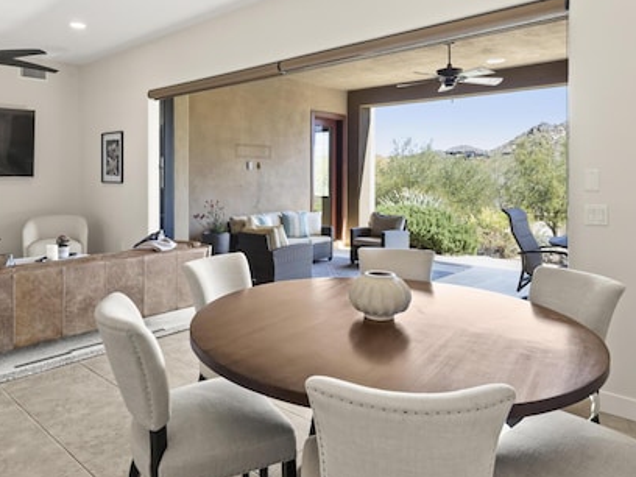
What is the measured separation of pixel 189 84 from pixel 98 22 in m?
1.10

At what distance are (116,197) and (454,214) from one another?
573 cm

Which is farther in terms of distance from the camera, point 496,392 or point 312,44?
point 312,44

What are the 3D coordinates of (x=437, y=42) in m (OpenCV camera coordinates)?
(0.80, -1.33, 3.57)

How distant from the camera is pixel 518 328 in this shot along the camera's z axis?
1.88 metres

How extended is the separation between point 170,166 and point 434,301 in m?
4.96

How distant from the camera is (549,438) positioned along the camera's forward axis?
1.64 metres

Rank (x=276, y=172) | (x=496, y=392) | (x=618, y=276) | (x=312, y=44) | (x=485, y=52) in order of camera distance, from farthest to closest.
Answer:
(x=276, y=172) > (x=485, y=52) > (x=312, y=44) > (x=618, y=276) > (x=496, y=392)

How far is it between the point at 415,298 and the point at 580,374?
938 mm

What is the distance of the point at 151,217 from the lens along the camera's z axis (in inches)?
240

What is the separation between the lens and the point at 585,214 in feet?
9.89

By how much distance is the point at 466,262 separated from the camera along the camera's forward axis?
28.4ft

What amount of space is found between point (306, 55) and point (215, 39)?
130 cm

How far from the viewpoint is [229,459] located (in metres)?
1.62

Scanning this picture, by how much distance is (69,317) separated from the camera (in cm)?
371

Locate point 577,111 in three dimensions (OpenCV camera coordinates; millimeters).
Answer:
(1443, -711, 2995)

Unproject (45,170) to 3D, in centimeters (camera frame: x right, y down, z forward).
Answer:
(-377, -94, 702)

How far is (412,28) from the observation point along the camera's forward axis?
362cm

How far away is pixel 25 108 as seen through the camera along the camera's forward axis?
6764 millimetres

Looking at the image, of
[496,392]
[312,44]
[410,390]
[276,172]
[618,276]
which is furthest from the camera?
[276,172]

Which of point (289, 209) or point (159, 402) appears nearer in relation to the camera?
point (159, 402)

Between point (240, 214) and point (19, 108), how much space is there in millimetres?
3356
